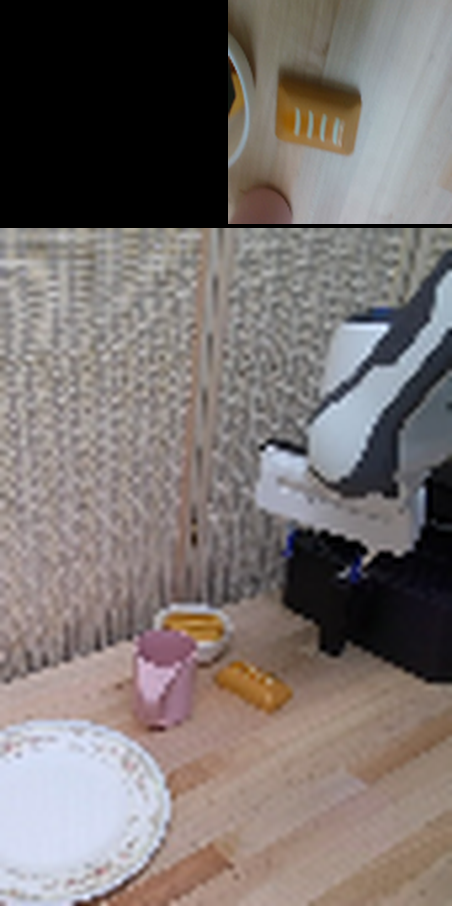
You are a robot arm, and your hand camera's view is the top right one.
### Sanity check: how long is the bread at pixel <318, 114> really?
8.7 cm

